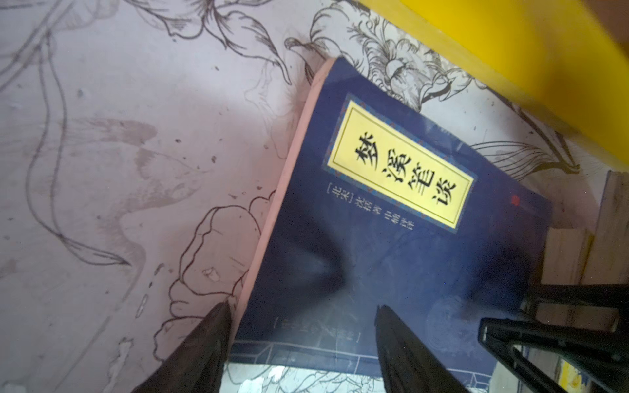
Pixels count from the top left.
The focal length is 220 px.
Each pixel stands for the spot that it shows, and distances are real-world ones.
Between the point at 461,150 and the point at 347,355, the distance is 12 centimeters.
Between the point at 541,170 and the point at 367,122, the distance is 21 centimeters.
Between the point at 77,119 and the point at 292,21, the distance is 10 centimeters.
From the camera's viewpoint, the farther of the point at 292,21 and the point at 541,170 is the point at 541,170.
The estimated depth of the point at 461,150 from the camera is 13 centimeters.
